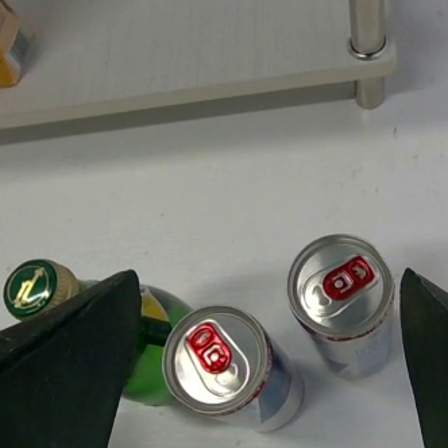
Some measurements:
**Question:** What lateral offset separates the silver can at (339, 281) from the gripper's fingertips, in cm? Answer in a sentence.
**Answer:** The side offset from the fingertips to the silver can at (339, 281) works out to 3.0 cm right.

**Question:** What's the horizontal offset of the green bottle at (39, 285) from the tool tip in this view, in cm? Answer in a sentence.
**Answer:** The left/right displacement of the green bottle at (39, 285) relative to the tool tip is 9.9 cm left.

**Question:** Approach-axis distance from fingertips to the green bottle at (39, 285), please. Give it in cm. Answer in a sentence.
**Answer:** Measured along the approach axis, the fingertips are short of the green bottle at (39, 285) by 4.0 cm.

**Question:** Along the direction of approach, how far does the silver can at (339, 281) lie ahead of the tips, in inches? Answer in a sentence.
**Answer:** The silver can at (339, 281) lies ahead of the gripper tips, along the gripper axis, by 2.4 in.

